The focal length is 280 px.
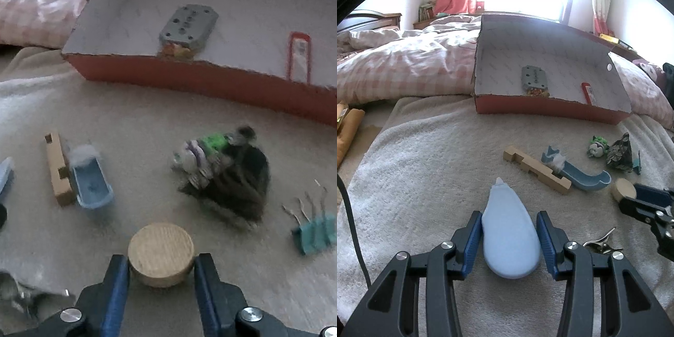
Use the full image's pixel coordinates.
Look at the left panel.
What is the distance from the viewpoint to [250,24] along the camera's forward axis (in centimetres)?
24.6

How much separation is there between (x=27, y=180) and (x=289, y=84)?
0.651ft

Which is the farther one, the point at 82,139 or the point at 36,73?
the point at 36,73

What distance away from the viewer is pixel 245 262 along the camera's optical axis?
5.16 inches

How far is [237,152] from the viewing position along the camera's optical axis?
130mm

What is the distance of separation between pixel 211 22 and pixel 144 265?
240 millimetres

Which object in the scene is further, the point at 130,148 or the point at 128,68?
the point at 128,68

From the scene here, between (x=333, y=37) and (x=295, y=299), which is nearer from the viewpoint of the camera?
(x=295, y=299)

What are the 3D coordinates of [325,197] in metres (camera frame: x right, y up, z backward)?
(0.098, -0.017, -0.153)

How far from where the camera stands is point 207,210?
0.508 ft

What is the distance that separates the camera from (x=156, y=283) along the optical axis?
113 mm

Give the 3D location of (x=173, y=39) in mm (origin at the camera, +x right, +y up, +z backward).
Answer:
(5, 124, -248)

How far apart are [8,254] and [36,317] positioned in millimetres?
49

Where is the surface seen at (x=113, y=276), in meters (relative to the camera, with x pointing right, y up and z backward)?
(-0.021, -0.041, -0.098)

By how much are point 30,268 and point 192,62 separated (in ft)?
0.57

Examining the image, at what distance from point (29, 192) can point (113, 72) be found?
13.4cm

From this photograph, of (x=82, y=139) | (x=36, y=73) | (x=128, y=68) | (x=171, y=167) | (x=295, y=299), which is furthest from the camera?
(x=36, y=73)

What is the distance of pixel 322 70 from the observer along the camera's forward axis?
21.5 cm

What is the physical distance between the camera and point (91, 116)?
229mm

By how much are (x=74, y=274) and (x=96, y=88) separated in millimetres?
188

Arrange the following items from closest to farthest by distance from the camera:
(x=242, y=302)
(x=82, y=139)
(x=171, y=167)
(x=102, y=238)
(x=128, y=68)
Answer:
(x=242, y=302)
(x=102, y=238)
(x=171, y=167)
(x=82, y=139)
(x=128, y=68)

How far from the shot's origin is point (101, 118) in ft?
0.74

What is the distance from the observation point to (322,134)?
0.19 m
